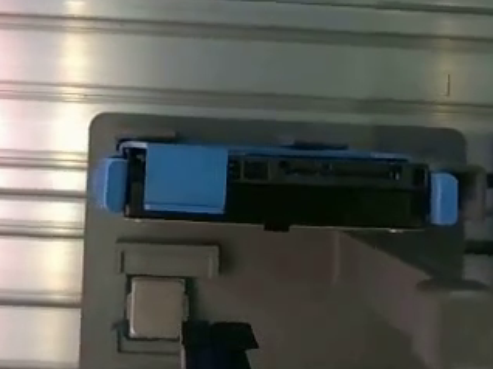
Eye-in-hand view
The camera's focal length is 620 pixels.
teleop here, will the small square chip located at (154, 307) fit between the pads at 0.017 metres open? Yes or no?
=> No.
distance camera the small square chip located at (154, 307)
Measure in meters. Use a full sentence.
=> The depth of the small square chip located at (154, 307) is 0.336 metres.
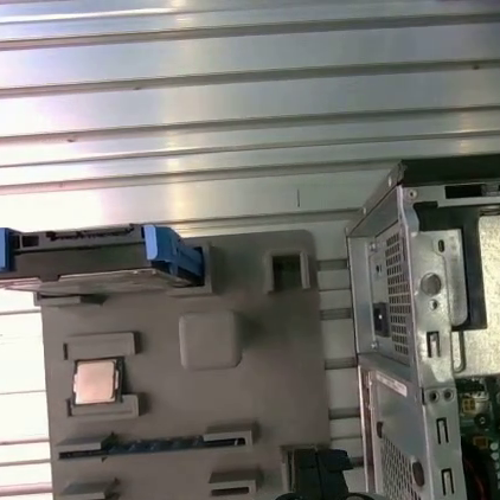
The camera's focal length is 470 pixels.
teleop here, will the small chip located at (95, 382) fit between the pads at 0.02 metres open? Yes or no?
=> No.
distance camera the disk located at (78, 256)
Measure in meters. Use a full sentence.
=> The depth of the disk located at (78, 256) is 0.221 metres.
